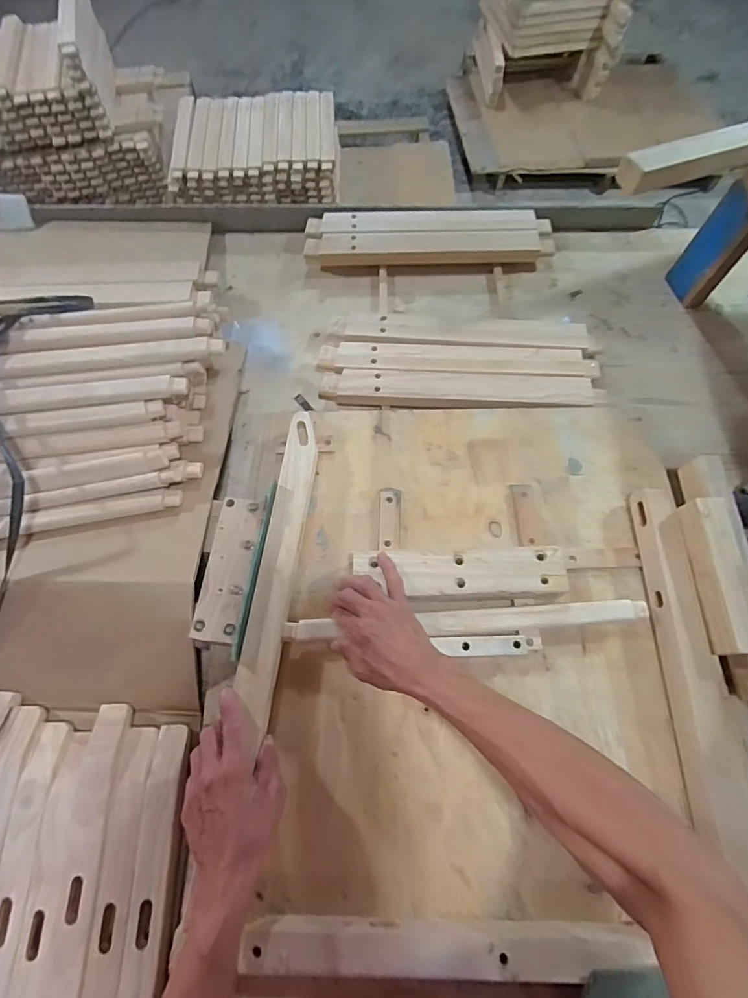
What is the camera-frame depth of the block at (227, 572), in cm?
55.6
